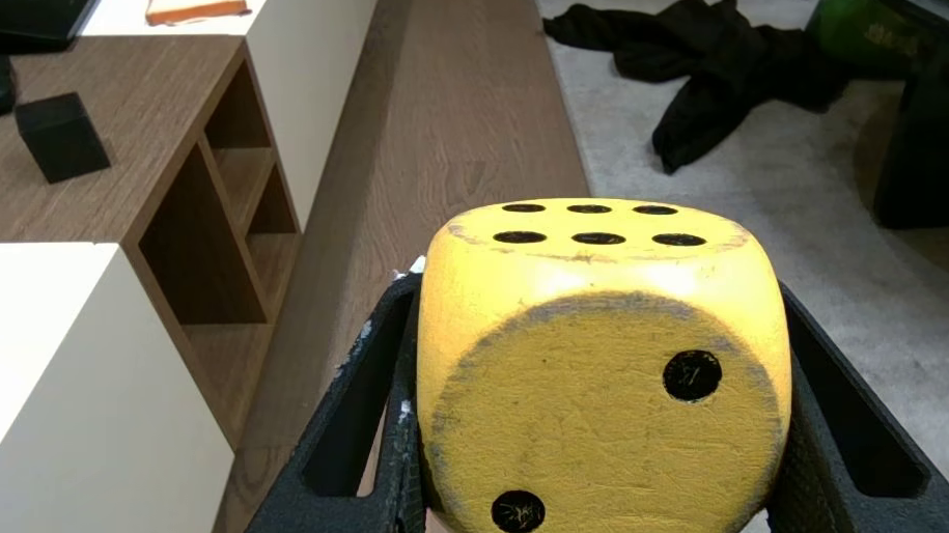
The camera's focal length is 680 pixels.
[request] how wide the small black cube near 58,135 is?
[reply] 0.048 metres
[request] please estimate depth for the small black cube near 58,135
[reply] 0.519 metres
